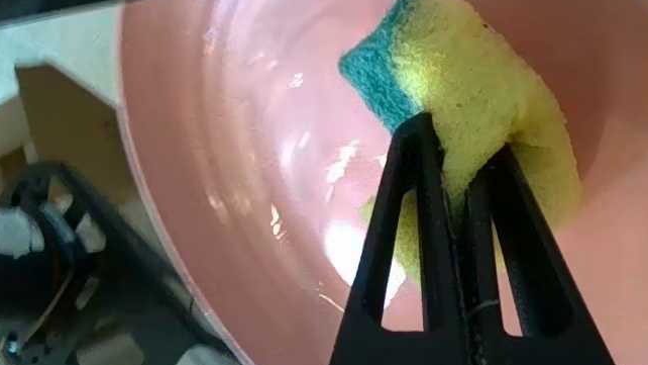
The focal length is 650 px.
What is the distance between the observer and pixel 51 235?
0.511 meters

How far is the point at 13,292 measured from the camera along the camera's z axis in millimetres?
482

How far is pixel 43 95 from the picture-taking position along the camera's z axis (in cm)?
134.4

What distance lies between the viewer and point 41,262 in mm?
497

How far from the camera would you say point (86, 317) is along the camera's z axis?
0.517m

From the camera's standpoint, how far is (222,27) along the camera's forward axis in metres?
0.198

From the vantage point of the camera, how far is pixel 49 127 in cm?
133.2

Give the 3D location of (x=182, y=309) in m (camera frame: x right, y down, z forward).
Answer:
(-0.100, 0.090, 0.479)

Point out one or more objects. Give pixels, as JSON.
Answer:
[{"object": "yellow sponge", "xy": [484, 92]}, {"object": "large salmon-pink plate", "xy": [646, 222]}]

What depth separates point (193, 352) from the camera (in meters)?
0.460
